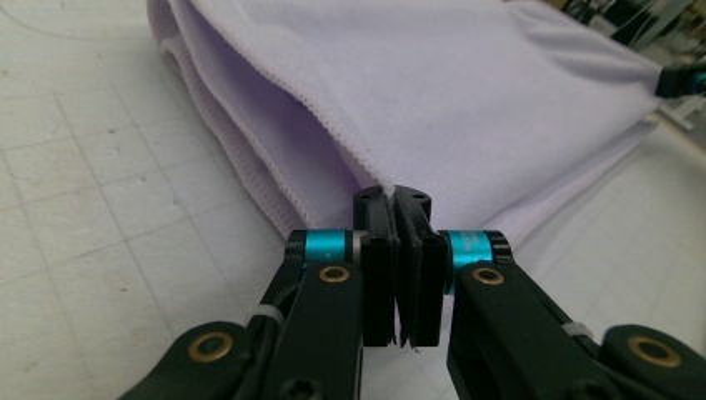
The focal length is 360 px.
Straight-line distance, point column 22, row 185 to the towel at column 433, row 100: 18.6 cm.
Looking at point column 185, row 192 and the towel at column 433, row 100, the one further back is the towel at column 433, row 100.
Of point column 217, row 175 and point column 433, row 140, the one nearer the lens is point column 217, row 175.
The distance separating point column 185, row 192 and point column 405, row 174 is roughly 9.1 cm.
